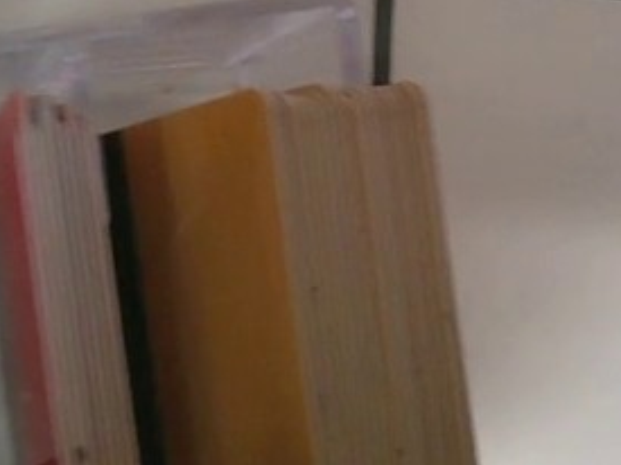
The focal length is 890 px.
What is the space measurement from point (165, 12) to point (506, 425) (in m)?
0.10

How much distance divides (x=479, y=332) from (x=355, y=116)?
90 mm

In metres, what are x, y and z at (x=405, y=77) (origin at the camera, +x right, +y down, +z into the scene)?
(0.018, -0.030, 0.170)

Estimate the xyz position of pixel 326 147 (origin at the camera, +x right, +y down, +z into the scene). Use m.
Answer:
(0.002, -0.009, 0.092)

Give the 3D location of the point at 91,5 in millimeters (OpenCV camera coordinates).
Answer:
(-40, -42, 166)

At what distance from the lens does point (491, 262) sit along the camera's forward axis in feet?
0.56

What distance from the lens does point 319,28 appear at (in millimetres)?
169

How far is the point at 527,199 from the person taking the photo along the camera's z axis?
172 mm

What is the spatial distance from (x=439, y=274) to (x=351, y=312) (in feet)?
0.04

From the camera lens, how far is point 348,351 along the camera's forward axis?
9.2 cm

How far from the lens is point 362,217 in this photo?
9.3cm

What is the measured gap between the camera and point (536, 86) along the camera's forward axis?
17.1 cm

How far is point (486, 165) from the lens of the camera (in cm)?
17.1

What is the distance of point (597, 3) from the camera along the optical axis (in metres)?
0.17

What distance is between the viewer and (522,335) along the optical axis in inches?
6.80

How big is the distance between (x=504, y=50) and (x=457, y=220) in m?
0.04
